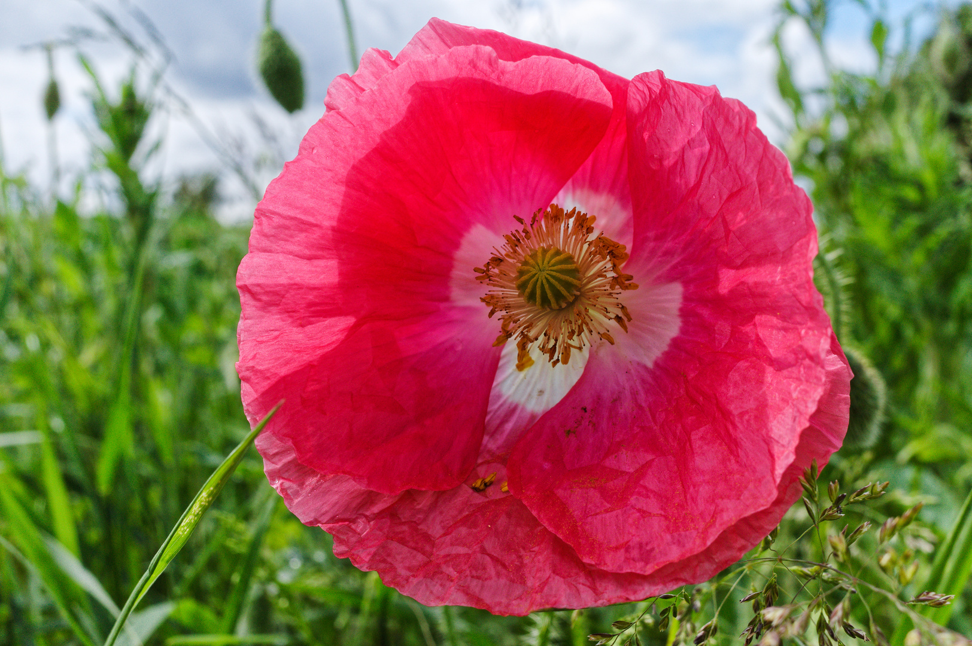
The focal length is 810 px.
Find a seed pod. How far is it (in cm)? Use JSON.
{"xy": [864, 401], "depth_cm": 12.2}
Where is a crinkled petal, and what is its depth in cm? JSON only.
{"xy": [509, 535], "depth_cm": 9.5}
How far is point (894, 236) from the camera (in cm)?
17.7
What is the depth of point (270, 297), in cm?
9.8
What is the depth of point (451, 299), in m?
0.114
